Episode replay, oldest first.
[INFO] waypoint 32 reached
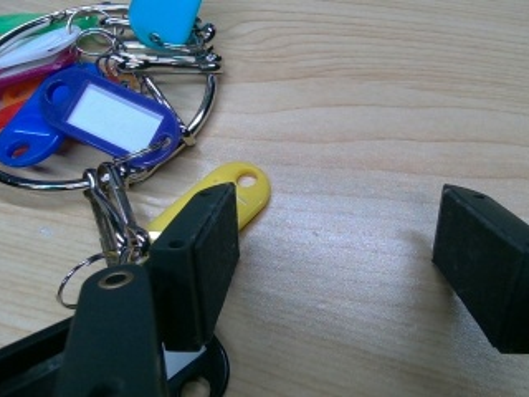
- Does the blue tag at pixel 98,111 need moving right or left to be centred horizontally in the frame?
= right
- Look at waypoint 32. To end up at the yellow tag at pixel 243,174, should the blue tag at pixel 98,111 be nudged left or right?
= right
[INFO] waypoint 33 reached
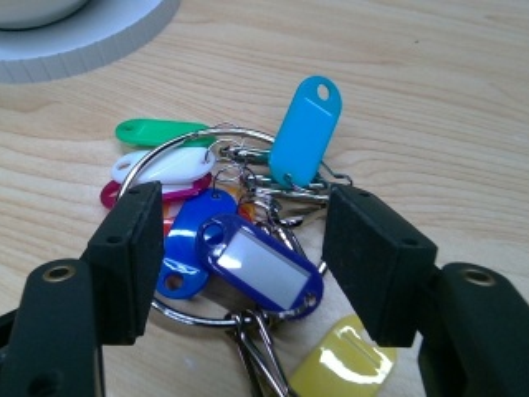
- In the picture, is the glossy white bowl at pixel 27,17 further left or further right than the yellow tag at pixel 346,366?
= left
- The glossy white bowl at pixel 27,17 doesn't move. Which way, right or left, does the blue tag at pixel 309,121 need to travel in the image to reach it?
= left
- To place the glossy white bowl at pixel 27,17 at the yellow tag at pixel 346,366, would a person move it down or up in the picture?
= down
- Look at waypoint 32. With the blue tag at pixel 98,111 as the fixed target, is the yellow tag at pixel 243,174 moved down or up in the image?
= up
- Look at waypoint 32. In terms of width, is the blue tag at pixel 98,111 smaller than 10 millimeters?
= no
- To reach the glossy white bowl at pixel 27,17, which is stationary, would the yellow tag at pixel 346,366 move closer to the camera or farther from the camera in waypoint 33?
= farther
